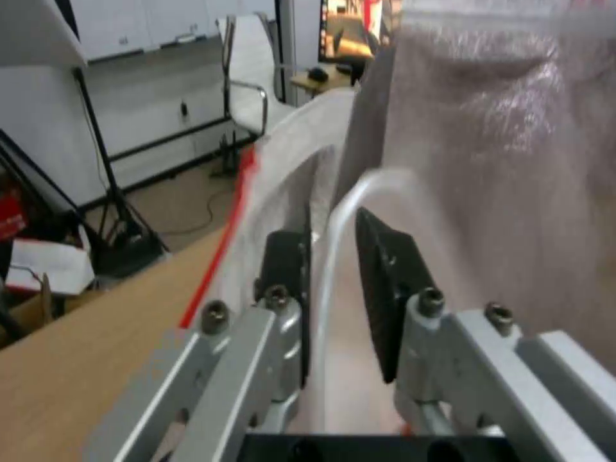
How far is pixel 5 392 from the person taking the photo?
40.1cm

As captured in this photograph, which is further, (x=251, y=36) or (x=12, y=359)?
(x=251, y=36)

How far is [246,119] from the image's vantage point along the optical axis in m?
2.08

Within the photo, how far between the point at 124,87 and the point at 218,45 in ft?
2.76

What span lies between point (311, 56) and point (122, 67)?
1.71 meters

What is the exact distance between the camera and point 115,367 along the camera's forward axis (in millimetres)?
420

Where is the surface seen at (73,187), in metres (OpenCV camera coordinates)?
(-1.786, -0.250, 2.346)

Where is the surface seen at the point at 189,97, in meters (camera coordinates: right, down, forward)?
(-1.051, -0.887, 2.758)

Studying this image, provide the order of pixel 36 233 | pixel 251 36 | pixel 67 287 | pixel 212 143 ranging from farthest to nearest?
pixel 212 143 > pixel 251 36 > pixel 36 233 > pixel 67 287

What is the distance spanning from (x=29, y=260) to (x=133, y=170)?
1.30 m

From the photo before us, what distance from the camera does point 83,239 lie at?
187.3 centimetres

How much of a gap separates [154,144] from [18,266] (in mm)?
1352

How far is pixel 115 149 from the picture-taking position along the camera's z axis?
8.091 ft

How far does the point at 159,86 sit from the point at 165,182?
24.01 inches

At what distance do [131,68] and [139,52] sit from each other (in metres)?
0.21

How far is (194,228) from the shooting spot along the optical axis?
2254 millimetres

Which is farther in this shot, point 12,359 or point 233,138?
point 233,138

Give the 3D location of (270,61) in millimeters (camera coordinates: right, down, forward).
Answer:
(-296, -999, 2454)

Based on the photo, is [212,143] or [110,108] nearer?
[110,108]

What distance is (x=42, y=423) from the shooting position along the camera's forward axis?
368mm

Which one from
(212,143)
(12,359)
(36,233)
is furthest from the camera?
(212,143)

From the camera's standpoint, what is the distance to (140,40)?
7.244ft

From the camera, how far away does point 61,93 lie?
7.018 ft
